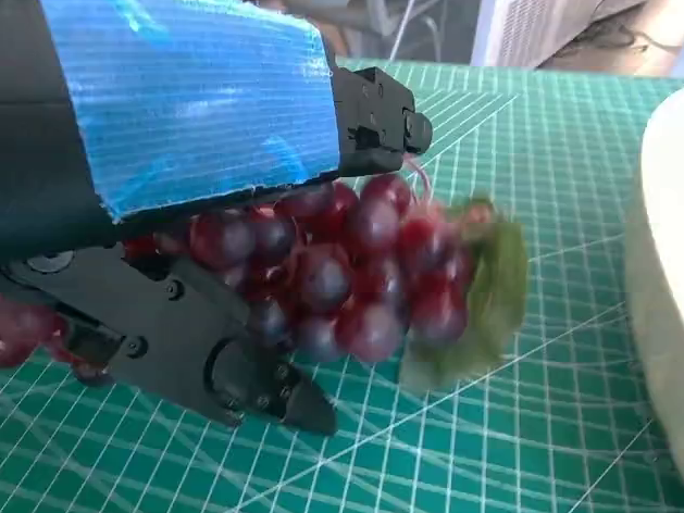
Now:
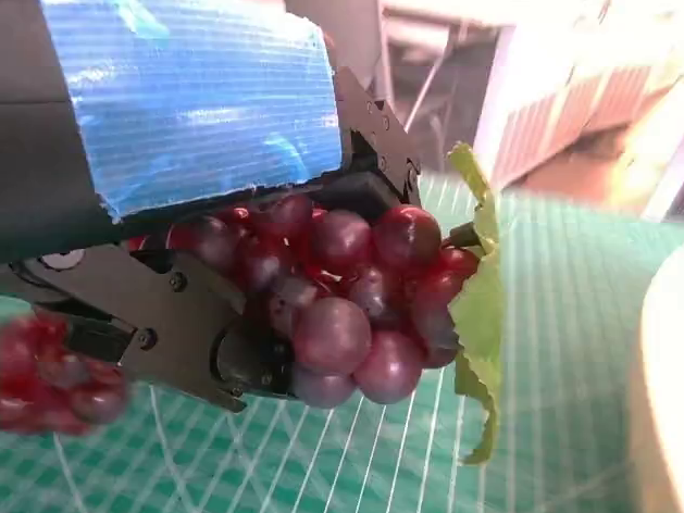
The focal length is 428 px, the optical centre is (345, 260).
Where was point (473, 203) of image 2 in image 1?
[470, 80]
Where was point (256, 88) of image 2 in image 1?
moved
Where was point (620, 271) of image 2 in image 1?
[624, 130]
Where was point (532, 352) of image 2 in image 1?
[533, 210]
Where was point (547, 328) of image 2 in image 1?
[548, 188]
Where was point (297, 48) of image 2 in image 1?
moved
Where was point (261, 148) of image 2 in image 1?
moved
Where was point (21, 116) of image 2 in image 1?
on the gripper
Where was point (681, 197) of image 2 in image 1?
out of view
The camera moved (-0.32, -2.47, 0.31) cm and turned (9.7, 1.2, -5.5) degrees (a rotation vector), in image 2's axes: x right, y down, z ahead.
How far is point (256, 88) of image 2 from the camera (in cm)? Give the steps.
In image 1: it moved, so can't triangulate
Estimated depth ≈ 6.9 cm
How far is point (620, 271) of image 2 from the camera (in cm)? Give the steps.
In image 1: (624, 130)
Lens distortion: small
Without the rotation = (624, 130) rotated by (-9.7, -1.2, 5.5) degrees = (610, 232)
Disparity in y = 232 − 271 = -39 px
Pixels from centre = 232 − 260 = -28 px
Depth = (focal length × move down − pixels from centre × move ahead) ÷ disparity = (428 × (-2.47) − (-28) × 0.31) ÷ (-39) = (-1057.16 − (-8.68)) ÷ (-39) = -1048.48 ÷ (-39) = 26.9 cm
